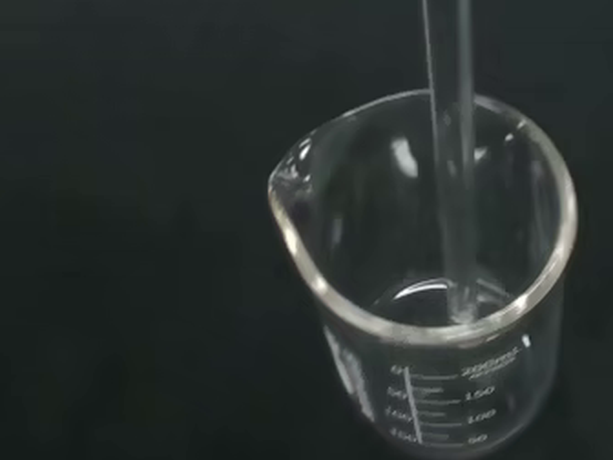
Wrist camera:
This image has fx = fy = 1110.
Question: Is the spot at (165,234) more distant from the camera than 10 inches? (yes/no)
Answer: Yes

Question: Estimate the camera's range to the spot at (261,2). Give it in inches. Tell me briefly.
Answer: In this image, the depth of the spot at (261,2) is roughly 17.0 inches.

Question: What's the distance from my viewpoint to the spot at (336,201), in inches? Tell me briefly.
Answer: From the lens, the spot at (336,201) is about 11.6 inches away.

